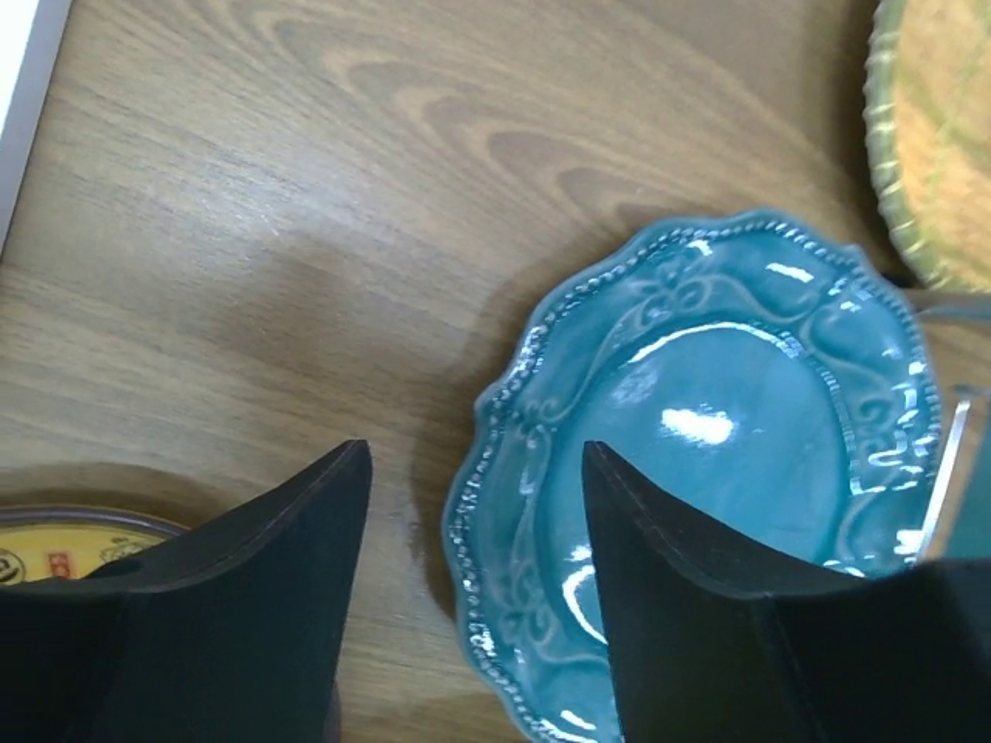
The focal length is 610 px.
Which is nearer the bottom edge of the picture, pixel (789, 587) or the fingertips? Pixel (789, 587)
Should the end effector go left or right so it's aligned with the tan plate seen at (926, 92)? Right
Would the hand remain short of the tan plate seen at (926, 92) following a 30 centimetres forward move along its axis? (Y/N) N
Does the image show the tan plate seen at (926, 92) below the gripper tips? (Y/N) N
